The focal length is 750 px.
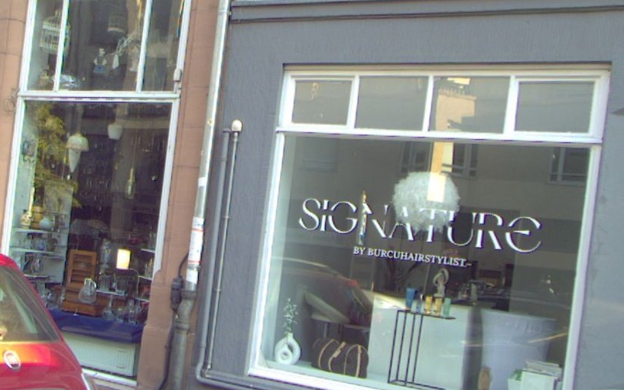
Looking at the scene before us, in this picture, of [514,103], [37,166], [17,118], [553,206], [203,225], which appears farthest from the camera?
[553,206]

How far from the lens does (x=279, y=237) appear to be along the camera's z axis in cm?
675

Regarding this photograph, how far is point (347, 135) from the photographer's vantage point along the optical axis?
20.7 ft

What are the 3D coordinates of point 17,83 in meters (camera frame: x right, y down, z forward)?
(-3.01, -1.12, 7.44)

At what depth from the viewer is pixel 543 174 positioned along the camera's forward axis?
33.2 ft

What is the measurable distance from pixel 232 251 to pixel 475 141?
2.06 m

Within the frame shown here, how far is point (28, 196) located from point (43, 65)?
1.36m

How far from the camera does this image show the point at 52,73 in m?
7.68

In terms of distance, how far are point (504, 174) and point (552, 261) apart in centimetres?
134

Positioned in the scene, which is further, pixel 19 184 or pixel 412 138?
pixel 19 184

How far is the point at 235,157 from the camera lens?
649 centimetres

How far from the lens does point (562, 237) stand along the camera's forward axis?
10805mm

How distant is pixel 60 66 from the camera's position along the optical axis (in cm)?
735

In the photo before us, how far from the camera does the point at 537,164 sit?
31.0 feet

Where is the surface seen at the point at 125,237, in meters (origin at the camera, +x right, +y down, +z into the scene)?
(-3.18, 0.68, 12.55)

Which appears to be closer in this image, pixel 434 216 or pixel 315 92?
pixel 434 216

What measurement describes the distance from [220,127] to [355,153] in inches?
126

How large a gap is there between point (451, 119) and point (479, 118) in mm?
198

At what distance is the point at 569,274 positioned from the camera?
1073 cm

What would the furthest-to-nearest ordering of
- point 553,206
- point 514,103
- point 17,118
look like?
point 553,206
point 17,118
point 514,103

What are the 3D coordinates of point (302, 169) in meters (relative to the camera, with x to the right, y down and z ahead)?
(-0.12, -0.24, 7.67)

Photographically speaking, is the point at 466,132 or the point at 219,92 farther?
the point at 219,92

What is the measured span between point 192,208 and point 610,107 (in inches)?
127
